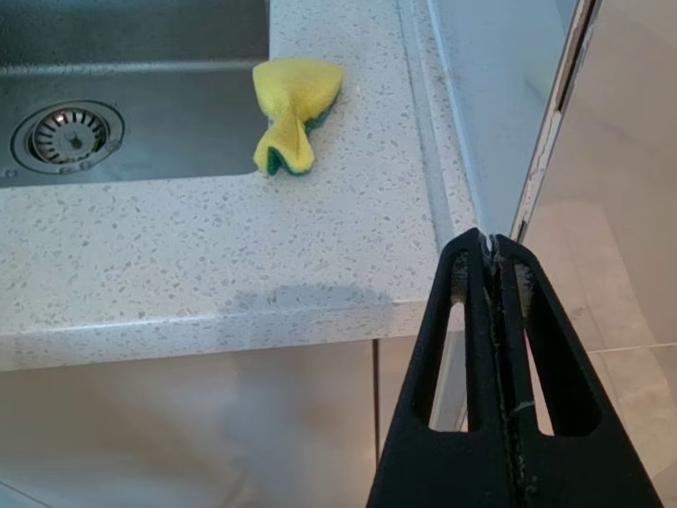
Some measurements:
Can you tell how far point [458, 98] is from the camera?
About 31.9 centimetres.
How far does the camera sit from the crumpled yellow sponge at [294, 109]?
About 36.6 centimetres.
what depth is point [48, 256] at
About 33.9 centimetres.
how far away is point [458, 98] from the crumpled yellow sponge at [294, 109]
About 10.1 centimetres.
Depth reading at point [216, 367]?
About 36.2 centimetres.
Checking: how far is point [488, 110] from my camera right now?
About 24.9 centimetres.
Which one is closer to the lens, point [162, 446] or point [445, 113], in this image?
Point [445, 113].
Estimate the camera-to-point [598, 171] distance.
About 18.8 centimetres.
